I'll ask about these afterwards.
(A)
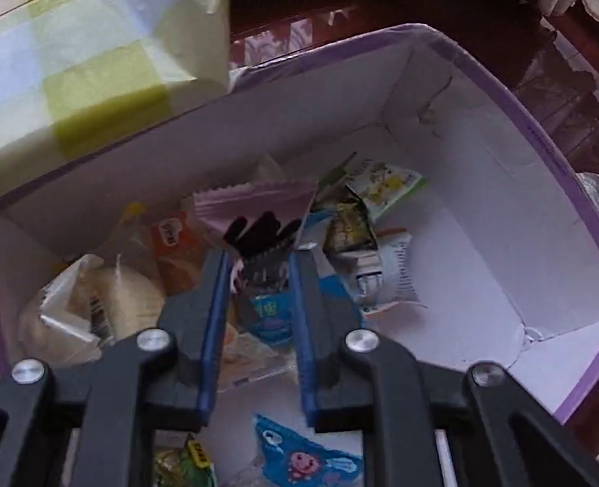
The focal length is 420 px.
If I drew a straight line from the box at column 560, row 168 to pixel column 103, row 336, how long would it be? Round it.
The distance is about 0.28 metres.

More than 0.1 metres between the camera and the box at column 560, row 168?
Yep.

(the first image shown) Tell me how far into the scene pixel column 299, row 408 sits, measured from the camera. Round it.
I'd say 0.27 metres.

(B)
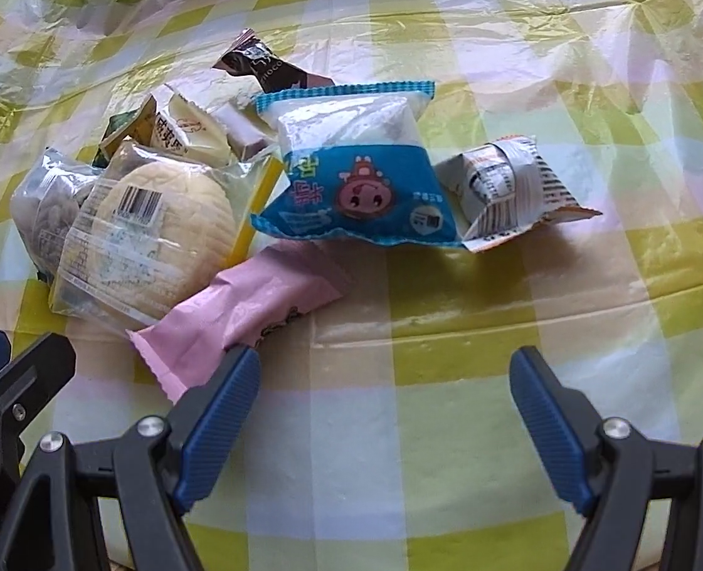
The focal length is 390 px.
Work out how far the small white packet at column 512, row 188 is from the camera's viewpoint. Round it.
0.13 metres, roughly.

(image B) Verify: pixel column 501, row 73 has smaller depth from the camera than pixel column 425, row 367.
Nope.

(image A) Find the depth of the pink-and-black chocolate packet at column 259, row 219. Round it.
0.27 metres from the camera.

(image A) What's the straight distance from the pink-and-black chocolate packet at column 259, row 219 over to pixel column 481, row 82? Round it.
roughly 0.17 metres

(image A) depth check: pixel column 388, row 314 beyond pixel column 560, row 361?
Yep.

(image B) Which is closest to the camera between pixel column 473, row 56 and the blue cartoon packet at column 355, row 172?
The blue cartoon packet at column 355, row 172 is closer to the camera.

